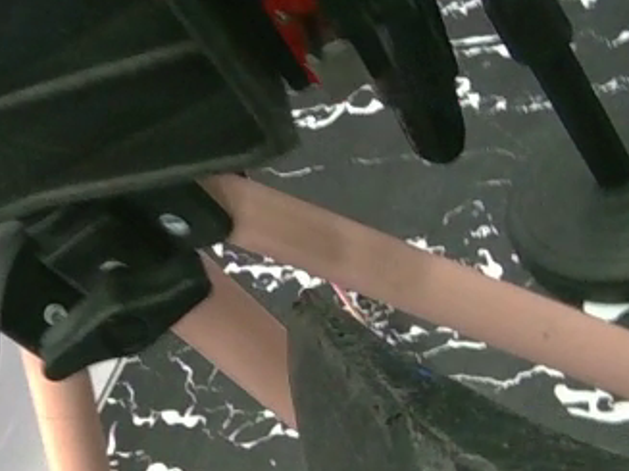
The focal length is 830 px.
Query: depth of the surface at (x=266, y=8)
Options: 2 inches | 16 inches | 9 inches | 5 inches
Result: 5 inches
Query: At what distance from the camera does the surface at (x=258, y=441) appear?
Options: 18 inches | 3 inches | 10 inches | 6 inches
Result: 18 inches
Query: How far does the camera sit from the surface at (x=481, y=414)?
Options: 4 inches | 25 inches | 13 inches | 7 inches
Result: 4 inches
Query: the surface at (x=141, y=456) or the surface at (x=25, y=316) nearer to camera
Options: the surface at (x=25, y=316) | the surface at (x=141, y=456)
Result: the surface at (x=25, y=316)
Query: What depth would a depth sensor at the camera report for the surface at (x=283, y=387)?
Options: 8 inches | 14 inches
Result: 8 inches
